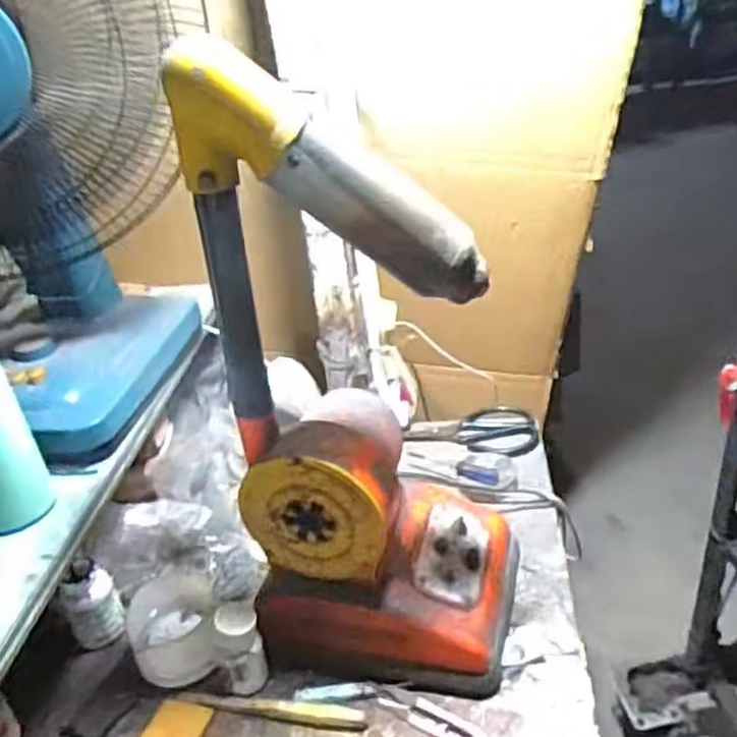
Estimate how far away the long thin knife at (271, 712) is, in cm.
63.4
